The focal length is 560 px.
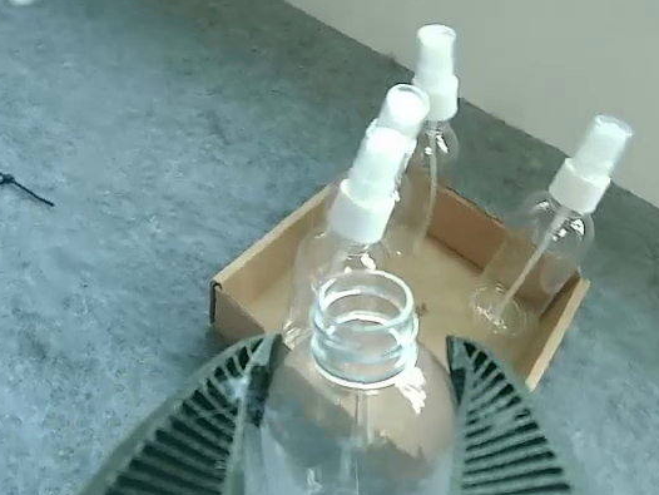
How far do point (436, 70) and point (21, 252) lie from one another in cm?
24.1

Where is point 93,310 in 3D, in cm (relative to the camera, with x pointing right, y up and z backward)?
(-12.3, -3.3, -30.5)

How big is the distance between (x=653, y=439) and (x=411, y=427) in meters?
0.273

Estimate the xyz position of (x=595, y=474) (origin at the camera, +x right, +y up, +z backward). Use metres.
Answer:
(0.139, -0.119, -0.292)

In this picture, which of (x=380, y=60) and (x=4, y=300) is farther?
(x=380, y=60)

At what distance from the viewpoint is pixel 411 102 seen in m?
0.224

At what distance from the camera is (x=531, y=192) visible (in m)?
0.427

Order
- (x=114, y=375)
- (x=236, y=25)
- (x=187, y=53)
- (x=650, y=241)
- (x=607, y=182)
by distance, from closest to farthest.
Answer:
1. (x=607, y=182)
2. (x=114, y=375)
3. (x=650, y=241)
4. (x=187, y=53)
5. (x=236, y=25)

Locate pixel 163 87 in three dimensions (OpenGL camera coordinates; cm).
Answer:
(-12.5, 12.1, -43.3)

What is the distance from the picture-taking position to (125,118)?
1.325 ft

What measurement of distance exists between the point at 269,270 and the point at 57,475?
0.138 m

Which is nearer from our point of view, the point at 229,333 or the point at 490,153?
the point at 229,333

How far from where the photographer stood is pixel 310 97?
456mm

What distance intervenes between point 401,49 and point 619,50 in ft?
0.599

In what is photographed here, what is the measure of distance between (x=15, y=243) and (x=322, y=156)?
0.202 meters

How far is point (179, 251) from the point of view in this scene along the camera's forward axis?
338mm

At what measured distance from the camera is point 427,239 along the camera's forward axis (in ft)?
1.232

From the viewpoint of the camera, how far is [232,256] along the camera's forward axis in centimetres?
34.2

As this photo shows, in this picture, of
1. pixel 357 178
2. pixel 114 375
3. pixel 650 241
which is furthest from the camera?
pixel 650 241

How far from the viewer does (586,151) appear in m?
0.250

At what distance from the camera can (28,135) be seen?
1.239 feet

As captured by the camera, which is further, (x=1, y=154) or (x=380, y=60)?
(x=380, y=60)

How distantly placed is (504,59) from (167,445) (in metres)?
0.439
